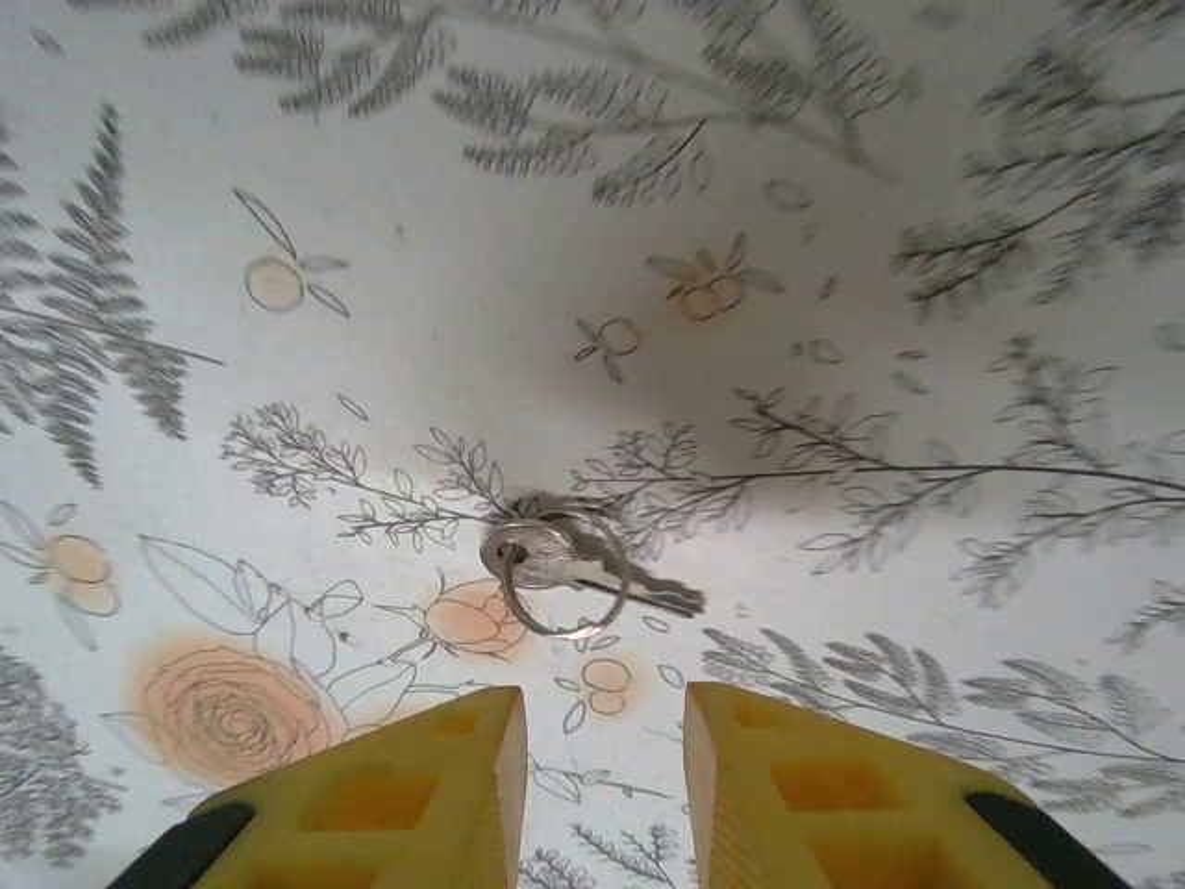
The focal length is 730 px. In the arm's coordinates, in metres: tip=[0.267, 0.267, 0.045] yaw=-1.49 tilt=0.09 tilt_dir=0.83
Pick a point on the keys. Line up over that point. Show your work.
Keys: at (556, 565)
Going straight down, the gripper lands at: (615, 577)
Gap right in the image ~ -0.010 m
Gap up in the image ~ 0.003 m
Image right, in the arm's axes = (cos(yaw), sin(yaw)) = (cos(-1.49), sin(-1.49)) = (0.081, -0.997)
Image up, in the arm's axes = (-sin(yaw), cos(yaw)) = (0.997, 0.081)
Move = gap right * image right + gap up * image up = -0.010 * (0.081, -0.997) + 0.003 * (0.997, 0.081) = (0.002, 0.010) m
New position = tip + move = (0.267, 0.267) + (0.002, 0.010) = (0.269, 0.277) m
Distance to move = sqrt(0.002**2 + 0.010**2) = 0.010 m
Lined up to begin with (within 0.02 m)? 0.010 < 0.02, so yes
